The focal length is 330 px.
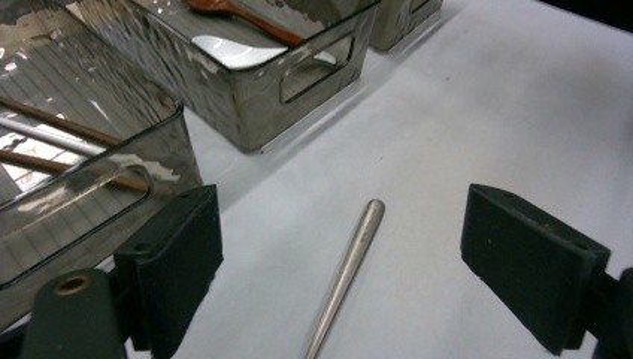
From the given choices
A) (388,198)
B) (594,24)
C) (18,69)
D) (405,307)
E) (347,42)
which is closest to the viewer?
(405,307)

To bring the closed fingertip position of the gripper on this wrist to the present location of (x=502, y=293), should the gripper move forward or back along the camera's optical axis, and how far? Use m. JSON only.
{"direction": "back", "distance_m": 0.030}

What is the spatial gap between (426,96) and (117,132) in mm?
273

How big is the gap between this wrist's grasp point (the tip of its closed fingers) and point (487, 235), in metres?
0.046

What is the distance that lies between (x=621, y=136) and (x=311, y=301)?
0.336 m

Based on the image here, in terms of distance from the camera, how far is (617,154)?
293 mm

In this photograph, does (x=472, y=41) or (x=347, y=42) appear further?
(x=472, y=41)

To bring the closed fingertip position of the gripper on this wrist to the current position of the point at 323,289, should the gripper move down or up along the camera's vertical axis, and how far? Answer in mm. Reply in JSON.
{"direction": "down", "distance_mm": 60}

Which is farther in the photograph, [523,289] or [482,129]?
[482,129]

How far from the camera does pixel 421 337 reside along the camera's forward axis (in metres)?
0.188

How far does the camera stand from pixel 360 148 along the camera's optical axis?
0.268 meters

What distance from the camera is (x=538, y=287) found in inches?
2.87

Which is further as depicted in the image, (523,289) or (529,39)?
(529,39)

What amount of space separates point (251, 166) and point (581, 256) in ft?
0.696

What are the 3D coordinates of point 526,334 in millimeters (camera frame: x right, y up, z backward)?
(127, -93, -195)

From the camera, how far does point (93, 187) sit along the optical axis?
15.4 centimetres

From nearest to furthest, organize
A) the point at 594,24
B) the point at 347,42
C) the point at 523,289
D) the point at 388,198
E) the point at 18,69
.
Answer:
the point at 523,289, the point at 388,198, the point at 347,42, the point at 18,69, the point at 594,24

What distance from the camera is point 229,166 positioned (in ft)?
0.805

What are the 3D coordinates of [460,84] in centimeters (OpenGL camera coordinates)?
(14.8, 9.8, -33.1)

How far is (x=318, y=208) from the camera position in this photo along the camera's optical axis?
232 millimetres

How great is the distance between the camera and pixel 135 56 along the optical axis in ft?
0.950

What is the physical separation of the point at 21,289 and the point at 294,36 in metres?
0.297

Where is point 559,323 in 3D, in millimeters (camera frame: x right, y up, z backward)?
(52, -31, -68)

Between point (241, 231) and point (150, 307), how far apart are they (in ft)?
0.502

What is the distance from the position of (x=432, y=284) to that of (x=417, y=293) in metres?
0.012

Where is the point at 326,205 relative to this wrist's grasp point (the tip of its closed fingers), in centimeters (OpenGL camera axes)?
(-0.3, -1.1, -12.0)

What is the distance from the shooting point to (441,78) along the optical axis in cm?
33.3
